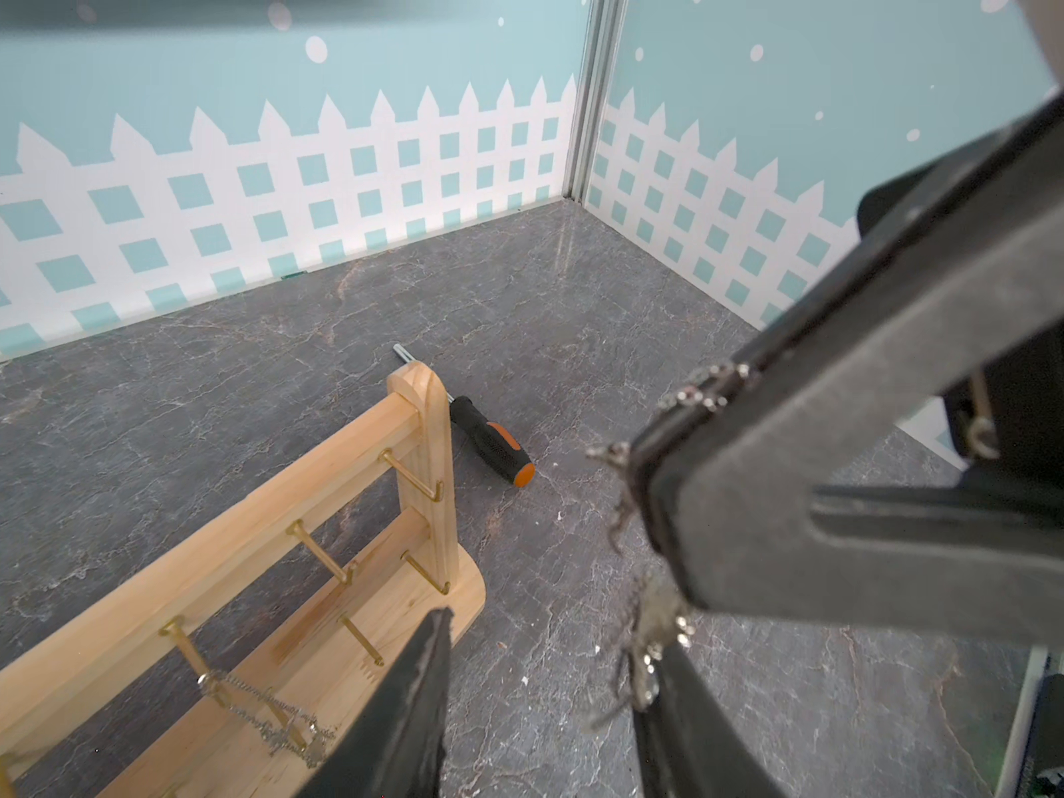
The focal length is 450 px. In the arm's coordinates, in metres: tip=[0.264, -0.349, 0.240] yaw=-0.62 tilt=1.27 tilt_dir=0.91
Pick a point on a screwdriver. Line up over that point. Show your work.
Screwdriver: at (500, 450)
Going straight down, the gripper lands at: (539, 639)
Offset right in the image ~ -0.011 m
Offset up in the image ~ 0.198 m
Image right, in the arm's axes = (cos(yaw), sin(yaw)) = (cos(-0.62), sin(-0.62)) = (0.814, -0.581)
Image up, in the arm's axes = (-sin(yaw), cos(yaw)) = (0.581, 0.814)
Move = offset right * image right + offset up * image up = -0.011 * (0.814, -0.581) + 0.198 * (0.581, 0.814) = (0.106, 0.168) m
New position = tip + move = (0.264, -0.349) + (0.106, 0.168) = (0.370, -0.181) m
Length of the move = sqrt(0.106**2 + 0.168**2) = 0.199 m
Already lined up (within 0.02 m)? 0.199 >= 0.02, so no
